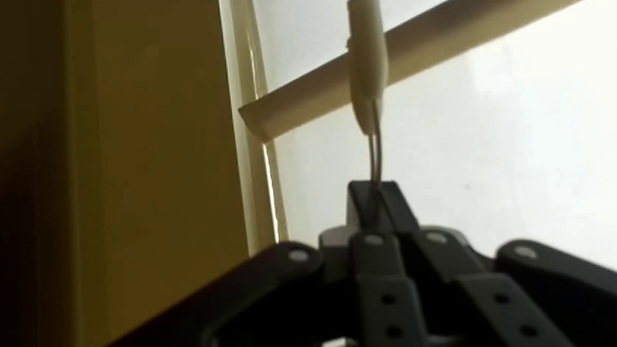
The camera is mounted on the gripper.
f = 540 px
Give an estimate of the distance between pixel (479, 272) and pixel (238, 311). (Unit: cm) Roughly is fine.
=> ~5 cm
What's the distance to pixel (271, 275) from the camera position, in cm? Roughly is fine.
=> ~11 cm
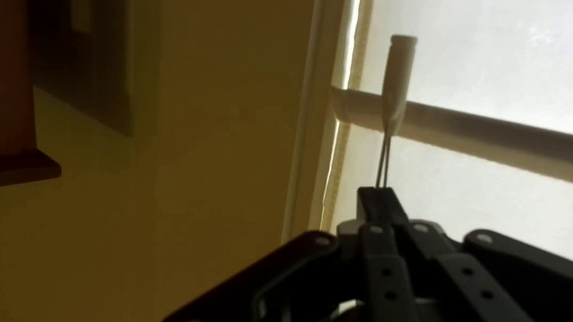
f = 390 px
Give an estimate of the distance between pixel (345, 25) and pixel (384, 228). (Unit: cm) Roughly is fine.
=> ~12 cm
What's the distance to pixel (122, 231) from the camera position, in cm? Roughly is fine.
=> ~43 cm
